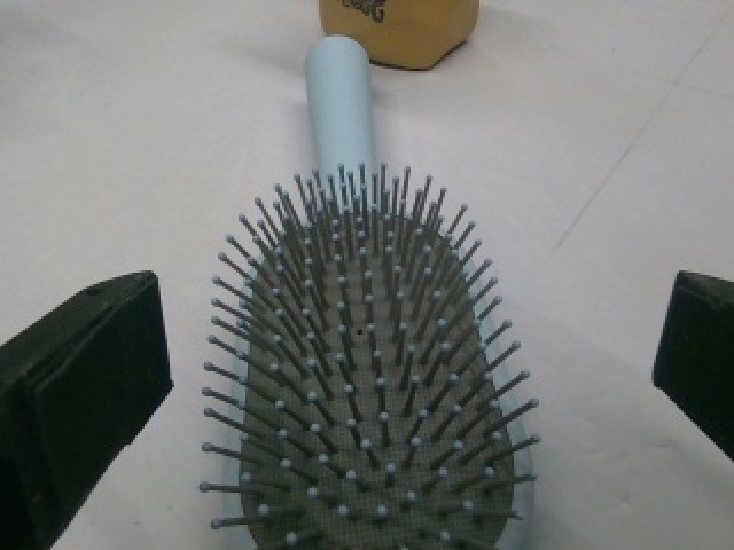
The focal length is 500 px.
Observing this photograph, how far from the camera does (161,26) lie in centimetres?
31.6

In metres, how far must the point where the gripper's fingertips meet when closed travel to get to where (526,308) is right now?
0.060

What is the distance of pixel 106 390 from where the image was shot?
7.1cm

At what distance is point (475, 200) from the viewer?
0.625ft

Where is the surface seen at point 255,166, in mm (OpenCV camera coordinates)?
(-48, -47, 214)

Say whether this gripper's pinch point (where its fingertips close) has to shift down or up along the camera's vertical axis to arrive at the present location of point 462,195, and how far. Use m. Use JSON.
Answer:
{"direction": "up", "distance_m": 0.037}

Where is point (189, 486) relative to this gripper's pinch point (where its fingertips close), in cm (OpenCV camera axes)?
(-5.5, 4.8, 1.5)

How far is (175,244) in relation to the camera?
186mm

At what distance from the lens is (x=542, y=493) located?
0.120 metres

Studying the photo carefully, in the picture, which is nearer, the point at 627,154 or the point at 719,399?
the point at 719,399

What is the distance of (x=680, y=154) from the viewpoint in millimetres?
200

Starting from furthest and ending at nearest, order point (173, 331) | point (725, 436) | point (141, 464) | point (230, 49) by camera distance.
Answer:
1. point (230, 49)
2. point (173, 331)
3. point (141, 464)
4. point (725, 436)

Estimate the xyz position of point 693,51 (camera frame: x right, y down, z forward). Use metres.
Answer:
(0.168, -0.115, 0.253)

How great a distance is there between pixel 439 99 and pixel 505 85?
3.4cm

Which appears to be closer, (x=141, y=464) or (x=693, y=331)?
(x=693, y=331)

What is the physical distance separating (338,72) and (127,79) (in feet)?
0.452

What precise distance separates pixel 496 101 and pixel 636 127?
0.202 feet

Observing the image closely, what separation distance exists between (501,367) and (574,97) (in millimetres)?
154

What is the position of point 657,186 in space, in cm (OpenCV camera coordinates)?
(11.0, -3.4, 18.8)

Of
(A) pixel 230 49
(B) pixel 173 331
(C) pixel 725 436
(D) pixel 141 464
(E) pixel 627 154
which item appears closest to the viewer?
(C) pixel 725 436

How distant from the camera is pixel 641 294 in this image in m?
0.156

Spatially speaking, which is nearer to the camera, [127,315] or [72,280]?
[127,315]

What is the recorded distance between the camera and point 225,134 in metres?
0.231

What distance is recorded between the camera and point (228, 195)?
202 mm

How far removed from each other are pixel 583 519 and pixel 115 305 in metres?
0.111

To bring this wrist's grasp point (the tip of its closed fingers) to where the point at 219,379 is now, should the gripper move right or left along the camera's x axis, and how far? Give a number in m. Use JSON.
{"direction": "left", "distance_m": 0.053}
